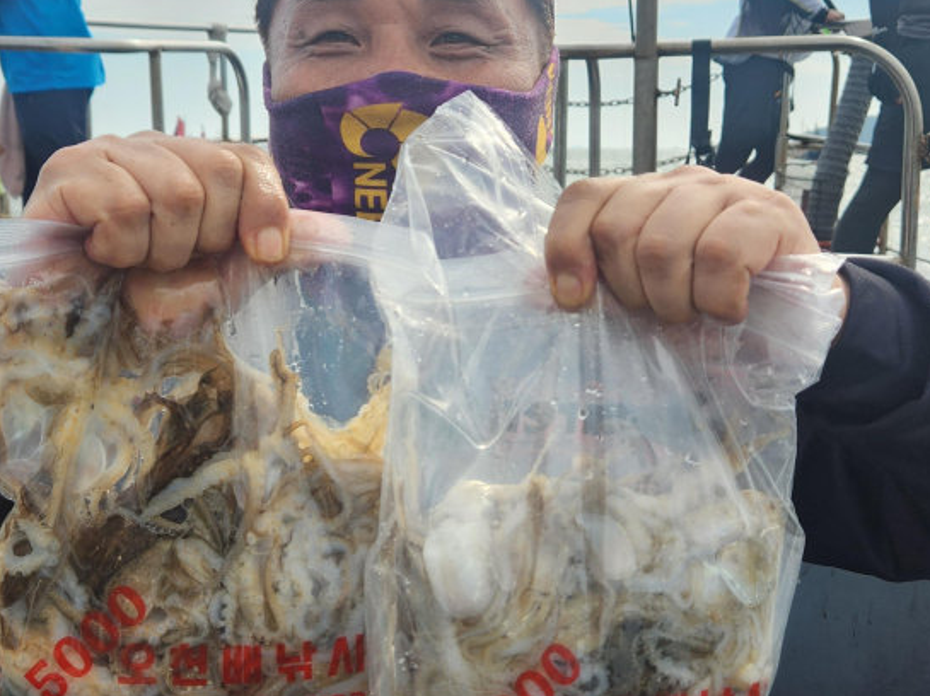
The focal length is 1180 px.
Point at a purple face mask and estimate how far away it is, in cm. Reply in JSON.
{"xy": [376, 128], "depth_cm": 73.7}
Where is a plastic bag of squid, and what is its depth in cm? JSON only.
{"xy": [565, 516], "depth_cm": 52.8}
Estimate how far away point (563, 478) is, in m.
0.53
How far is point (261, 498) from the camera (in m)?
0.54
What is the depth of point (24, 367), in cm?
53.4
